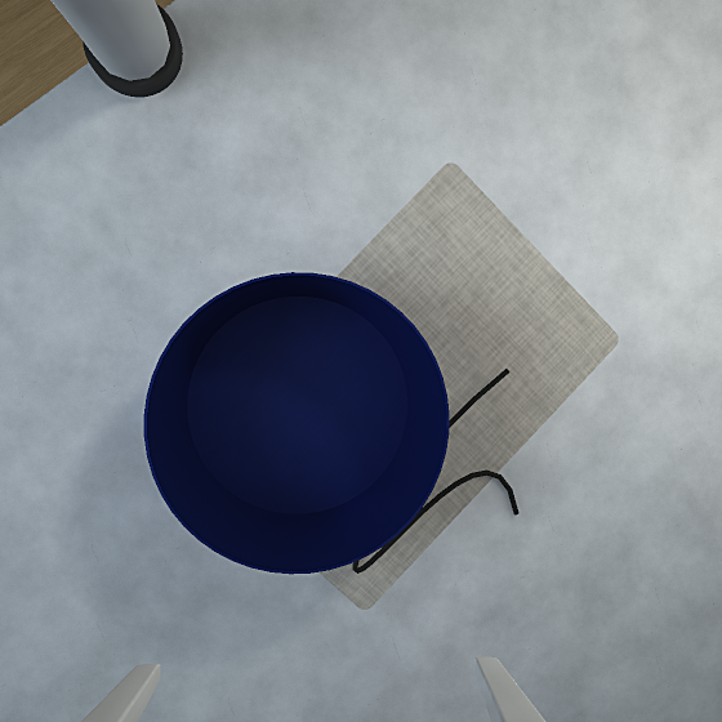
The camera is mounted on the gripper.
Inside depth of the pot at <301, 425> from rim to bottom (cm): 12.0
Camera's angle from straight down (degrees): 7
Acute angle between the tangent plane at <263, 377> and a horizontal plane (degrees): 0
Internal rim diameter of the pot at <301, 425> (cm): 25.2
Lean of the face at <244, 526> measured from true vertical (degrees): 6
